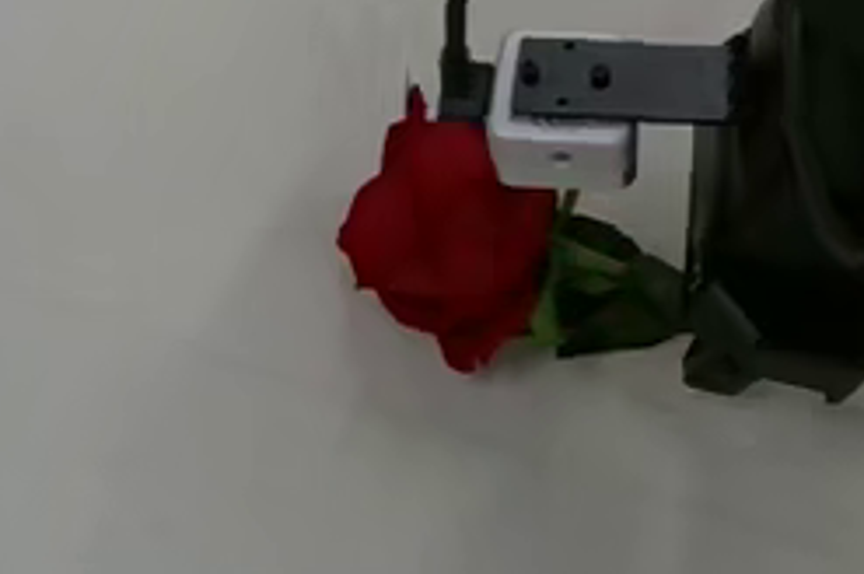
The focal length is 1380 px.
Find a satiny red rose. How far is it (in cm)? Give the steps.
Pixel: (438, 236)
Endpoints: (378, 175), (534, 305)
Span in pixels = √((534 − 378)² + (305 − 175)²) = 203 px
Physical span ≈ 6.4 cm
Distance from the camera = focal length × physical span ÷ span in pixels = 1380 × 6.4 ÷ 203 = 43.5 cm
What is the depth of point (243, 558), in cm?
41.3
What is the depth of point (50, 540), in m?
0.41
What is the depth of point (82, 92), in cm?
49.2
